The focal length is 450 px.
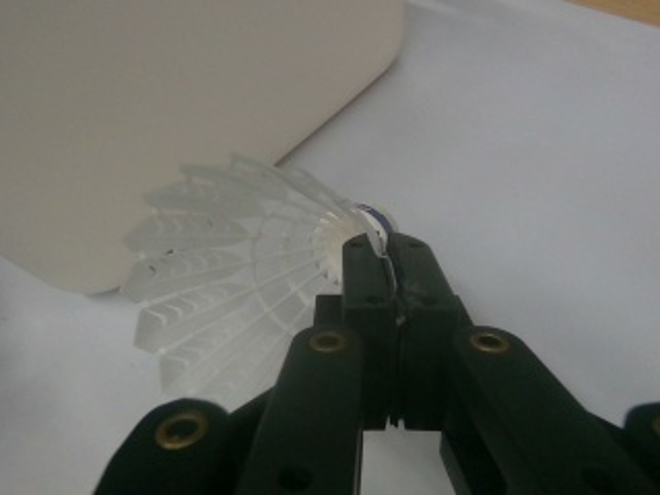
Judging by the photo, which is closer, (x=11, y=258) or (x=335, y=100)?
(x=11, y=258)

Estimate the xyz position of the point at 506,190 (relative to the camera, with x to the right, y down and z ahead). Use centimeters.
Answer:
(8.8, -2.8, 22.1)

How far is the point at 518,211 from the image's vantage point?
21.3 cm

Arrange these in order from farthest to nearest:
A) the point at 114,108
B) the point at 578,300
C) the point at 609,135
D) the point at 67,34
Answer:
1. the point at 609,135
2. the point at 578,300
3. the point at 114,108
4. the point at 67,34

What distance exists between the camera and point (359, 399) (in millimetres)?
61

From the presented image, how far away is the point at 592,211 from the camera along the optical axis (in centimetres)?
20.8

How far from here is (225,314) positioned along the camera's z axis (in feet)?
0.518

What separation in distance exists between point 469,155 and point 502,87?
5.7 cm

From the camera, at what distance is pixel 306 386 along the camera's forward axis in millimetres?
63

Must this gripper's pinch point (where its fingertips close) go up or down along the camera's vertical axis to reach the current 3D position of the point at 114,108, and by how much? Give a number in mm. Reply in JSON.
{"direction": "up", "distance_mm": 54}

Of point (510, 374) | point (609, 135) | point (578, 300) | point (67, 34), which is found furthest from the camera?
point (609, 135)

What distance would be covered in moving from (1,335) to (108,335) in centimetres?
5.6

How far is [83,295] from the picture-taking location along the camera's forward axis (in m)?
0.222

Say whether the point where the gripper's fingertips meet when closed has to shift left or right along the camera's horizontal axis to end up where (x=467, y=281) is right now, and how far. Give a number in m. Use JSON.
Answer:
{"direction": "right", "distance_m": 0.050}

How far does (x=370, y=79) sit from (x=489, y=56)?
8.0 centimetres

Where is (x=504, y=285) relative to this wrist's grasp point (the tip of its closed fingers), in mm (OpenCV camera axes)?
(65, 10, 82)

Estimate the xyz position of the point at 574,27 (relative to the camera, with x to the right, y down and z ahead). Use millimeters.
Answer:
(155, -140, 280)

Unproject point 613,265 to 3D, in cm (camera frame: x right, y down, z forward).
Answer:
(12.4, 0.8, 19.3)

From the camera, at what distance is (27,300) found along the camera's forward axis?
0.225 meters

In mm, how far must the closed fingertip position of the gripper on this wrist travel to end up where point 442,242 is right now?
107

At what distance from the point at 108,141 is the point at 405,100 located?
0.554 feet

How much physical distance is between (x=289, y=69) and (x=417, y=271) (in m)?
0.146

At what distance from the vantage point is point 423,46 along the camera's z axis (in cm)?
29.0

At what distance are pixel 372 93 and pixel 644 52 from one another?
0.531ft

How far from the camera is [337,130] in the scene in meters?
0.258

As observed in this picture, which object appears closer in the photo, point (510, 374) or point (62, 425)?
point (510, 374)

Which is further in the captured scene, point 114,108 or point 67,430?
point 67,430
